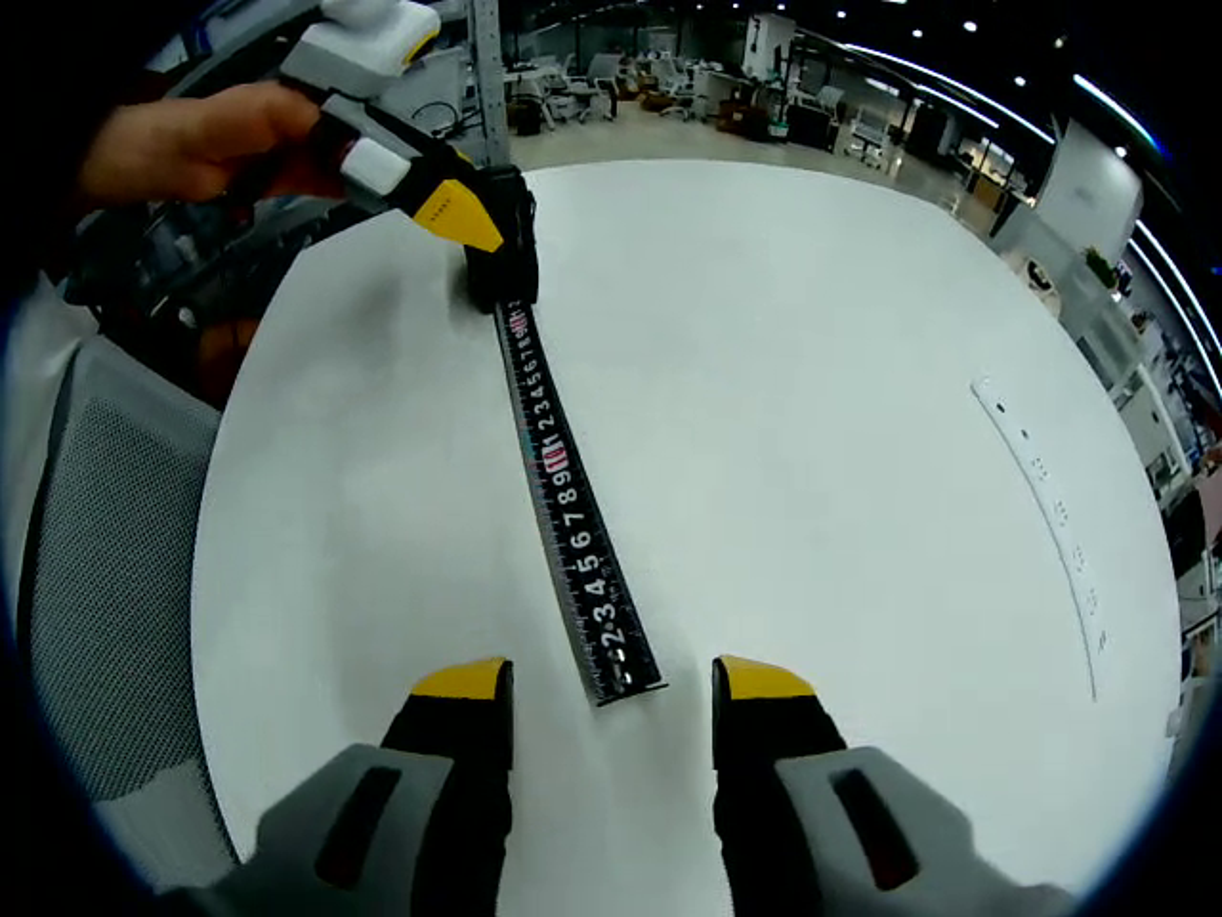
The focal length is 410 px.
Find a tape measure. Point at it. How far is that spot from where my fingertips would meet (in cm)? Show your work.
Where the fingertips would meet: at (631, 656), depth ~ 12.5 cm
Tape measure: at (613, 650), depth ~ 13.2 cm
Ahead = object depth - fingertip depth = 13.2 - 12.5 = 0.7 cm
Right of the fingertips ~ -0.6 cm
Down from the fingertips ~ 0.0 cm
Distance = sqrt(ahead**2 + right**2 + down**2) = sqrt(0.7**2 + (-0.6)**2 + 0.0**2) = 0.9 cm
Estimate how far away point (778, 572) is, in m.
0.163
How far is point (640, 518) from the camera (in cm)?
17.4
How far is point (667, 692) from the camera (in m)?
0.139
